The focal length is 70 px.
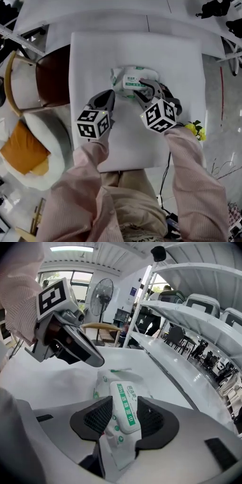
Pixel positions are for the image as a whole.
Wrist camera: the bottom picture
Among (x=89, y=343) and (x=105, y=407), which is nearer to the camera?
(x=105, y=407)

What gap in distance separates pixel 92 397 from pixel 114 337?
3.892 feet

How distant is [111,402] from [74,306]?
0.641 ft

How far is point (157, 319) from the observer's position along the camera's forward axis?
1.167 meters

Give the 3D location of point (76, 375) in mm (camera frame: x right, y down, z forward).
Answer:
(-124, 35, 182)

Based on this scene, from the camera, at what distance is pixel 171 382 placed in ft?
0.898

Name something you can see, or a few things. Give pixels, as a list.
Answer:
- wet wipes pack (123,405)

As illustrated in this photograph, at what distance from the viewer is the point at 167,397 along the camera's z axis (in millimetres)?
205

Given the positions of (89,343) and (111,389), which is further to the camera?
(89,343)

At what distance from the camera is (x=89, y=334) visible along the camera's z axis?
2059mm

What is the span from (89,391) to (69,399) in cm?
4.9

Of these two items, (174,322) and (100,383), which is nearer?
(100,383)

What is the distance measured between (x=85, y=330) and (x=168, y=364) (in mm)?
679

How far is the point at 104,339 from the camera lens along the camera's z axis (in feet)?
6.225

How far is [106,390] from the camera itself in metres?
0.134

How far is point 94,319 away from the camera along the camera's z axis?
2683 mm

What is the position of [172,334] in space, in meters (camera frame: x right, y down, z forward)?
(1.241, -0.682, 1.415)

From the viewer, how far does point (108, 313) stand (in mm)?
2991
